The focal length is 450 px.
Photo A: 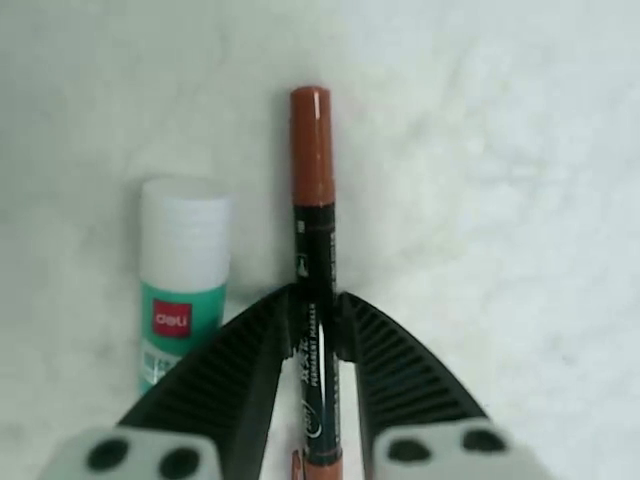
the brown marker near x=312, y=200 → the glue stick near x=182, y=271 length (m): 0.038
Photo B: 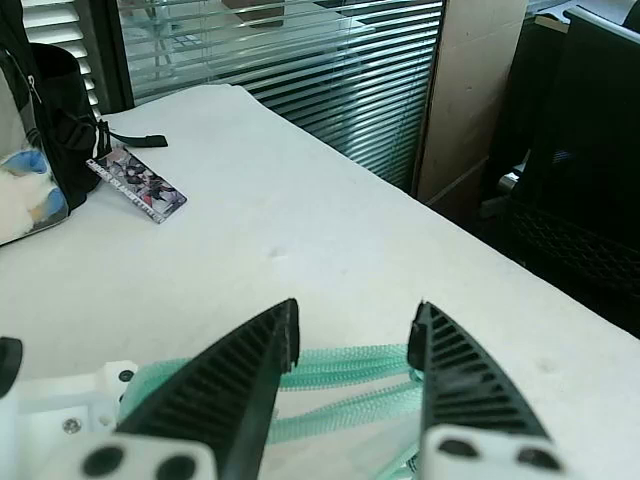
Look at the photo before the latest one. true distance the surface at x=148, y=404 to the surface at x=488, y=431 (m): 0.065
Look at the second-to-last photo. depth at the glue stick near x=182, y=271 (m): 0.112
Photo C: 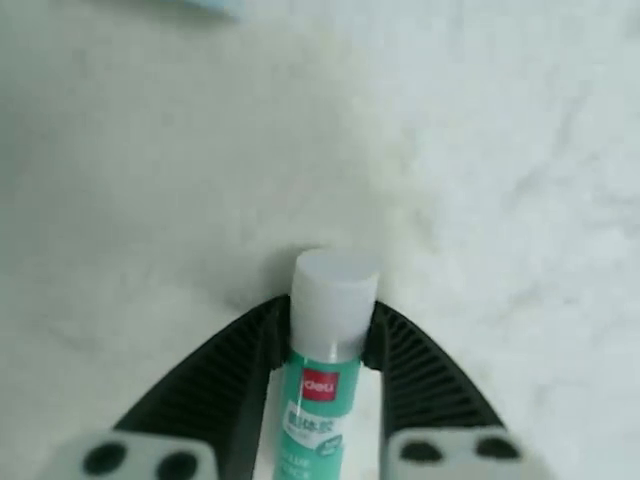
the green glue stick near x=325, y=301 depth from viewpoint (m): 0.110
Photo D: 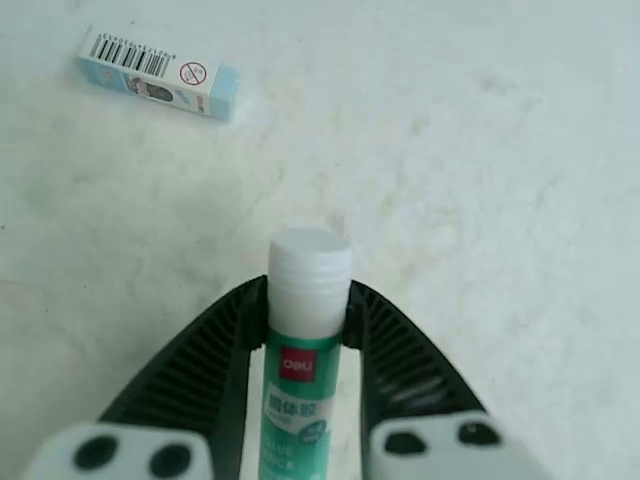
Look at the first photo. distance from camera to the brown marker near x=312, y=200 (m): 0.120
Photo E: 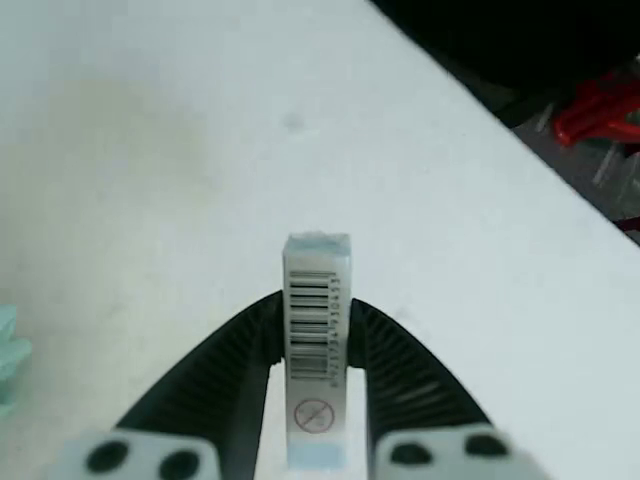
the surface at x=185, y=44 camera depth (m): 0.269
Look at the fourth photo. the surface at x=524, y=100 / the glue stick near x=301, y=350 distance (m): 0.210
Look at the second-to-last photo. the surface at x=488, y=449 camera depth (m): 0.075
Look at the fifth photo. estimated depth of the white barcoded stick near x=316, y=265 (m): 0.117
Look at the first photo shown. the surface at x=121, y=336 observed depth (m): 0.132
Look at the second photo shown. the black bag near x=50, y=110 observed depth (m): 0.416
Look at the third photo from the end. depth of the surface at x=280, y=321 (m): 0.120
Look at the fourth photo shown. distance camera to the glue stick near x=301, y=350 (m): 0.123
